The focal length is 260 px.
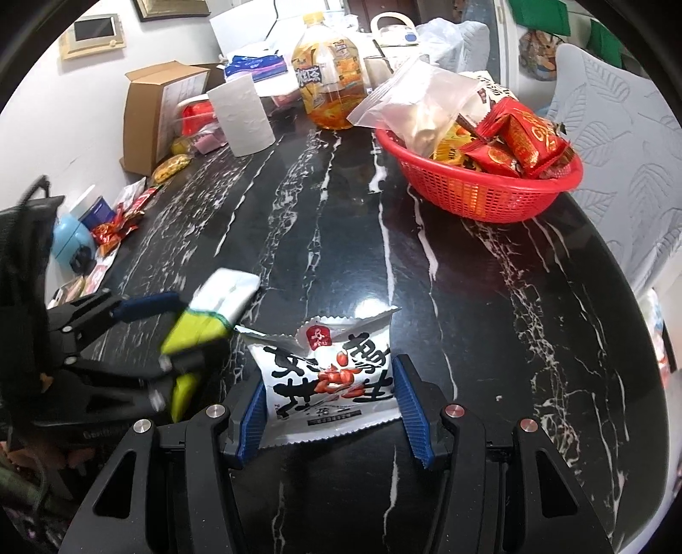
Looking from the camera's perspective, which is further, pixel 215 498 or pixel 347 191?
pixel 347 191

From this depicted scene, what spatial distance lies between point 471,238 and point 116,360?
32.3 cm

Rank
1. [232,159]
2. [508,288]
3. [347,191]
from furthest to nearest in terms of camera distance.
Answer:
[232,159], [347,191], [508,288]

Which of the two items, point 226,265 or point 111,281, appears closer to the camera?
point 226,265

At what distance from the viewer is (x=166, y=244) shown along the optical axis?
0.26 metres

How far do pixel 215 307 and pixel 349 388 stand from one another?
0.12m

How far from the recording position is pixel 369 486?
0.322 feet

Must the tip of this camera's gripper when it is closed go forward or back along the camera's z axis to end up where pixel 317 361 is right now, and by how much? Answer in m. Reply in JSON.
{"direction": "back", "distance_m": 0.030}

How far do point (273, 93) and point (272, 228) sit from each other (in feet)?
1.03

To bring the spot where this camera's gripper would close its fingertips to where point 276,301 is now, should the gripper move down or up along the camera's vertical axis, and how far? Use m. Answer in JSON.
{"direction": "up", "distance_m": 0.030}

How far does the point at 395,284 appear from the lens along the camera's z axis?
16.2 cm

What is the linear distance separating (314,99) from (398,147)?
25.4 cm

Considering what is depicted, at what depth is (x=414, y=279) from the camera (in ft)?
0.53

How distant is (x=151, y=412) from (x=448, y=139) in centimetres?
24.4

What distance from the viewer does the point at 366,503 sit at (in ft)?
0.31

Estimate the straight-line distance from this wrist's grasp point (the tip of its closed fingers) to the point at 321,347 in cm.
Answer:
2.9

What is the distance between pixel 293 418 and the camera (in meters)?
0.10

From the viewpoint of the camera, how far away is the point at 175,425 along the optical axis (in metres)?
0.07

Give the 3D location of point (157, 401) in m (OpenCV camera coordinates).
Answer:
(-0.083, 0.052, 0.094)

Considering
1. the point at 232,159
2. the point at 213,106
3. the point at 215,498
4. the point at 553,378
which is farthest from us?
the point at 232,159

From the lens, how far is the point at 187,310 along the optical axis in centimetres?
17.3

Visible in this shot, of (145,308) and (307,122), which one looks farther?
(307,122)

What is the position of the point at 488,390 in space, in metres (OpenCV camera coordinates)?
(0.078, 0.051, 0.111)

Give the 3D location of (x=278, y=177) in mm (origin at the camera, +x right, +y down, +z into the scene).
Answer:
(-67, -135, 284)

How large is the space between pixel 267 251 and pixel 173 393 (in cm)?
13.2

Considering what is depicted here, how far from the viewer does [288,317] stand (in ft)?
0.54

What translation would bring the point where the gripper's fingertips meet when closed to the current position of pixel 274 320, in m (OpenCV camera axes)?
(-0.041, -0.018, 0.037)
